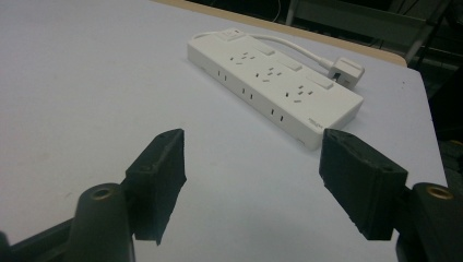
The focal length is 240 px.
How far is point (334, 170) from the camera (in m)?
0.09
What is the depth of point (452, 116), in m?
1.11
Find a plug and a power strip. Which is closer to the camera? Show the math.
Plug: at (346, 71), depth ≈ 28.3 cm
Power strip: at (304, 102), depth ≈ 24.3 cm
Comparison: 24.3 < 28.3
Closer to the camera: power strip
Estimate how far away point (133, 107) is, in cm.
25.6
